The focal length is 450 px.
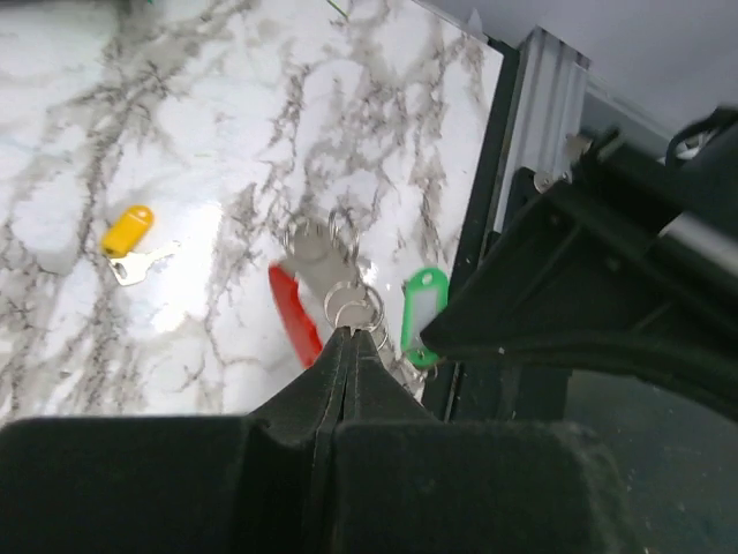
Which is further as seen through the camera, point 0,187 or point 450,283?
point 450,283

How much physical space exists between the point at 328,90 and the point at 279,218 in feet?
0.485

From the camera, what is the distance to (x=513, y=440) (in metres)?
0.033

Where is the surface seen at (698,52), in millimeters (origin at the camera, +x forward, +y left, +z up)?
(549, -401, 282)

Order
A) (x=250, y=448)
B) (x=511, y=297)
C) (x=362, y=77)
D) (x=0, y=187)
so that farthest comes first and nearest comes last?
(x=362, y=77) → (x=0, y=187) → (x=511, y=297) → (x=250, y=448)

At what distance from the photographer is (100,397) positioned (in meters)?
0.322

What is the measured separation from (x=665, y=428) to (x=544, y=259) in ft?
1.508

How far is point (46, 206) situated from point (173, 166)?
0.318ft

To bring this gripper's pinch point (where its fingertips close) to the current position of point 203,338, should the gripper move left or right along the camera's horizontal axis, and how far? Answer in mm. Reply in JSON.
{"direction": "left", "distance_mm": 127}

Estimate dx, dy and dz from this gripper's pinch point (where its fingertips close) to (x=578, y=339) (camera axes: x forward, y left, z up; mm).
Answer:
(3, -76, -1)

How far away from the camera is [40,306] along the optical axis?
1.055 feet

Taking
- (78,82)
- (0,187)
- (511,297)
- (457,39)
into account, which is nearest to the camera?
(511,297)

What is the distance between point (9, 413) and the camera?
0.302 meters

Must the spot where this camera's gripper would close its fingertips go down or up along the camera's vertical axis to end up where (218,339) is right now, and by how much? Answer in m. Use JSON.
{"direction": "down", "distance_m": 0.027}

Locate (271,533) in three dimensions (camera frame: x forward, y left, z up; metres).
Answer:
(0.047, 0.011, -0.026)

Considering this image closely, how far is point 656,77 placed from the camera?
0.592 meters

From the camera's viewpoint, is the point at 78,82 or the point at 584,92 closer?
the point at 78,82

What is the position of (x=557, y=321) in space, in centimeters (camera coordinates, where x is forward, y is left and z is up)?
(16.5, -6.8, -1.4)

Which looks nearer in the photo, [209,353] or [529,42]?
[209,353]

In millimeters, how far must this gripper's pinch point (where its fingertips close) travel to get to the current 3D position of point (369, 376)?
48

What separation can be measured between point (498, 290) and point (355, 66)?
367mm

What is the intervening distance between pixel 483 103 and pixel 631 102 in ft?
0.838

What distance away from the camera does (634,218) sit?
5.92 inches

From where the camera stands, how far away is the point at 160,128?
381mm

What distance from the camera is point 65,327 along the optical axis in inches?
12.76

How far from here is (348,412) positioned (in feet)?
0.269
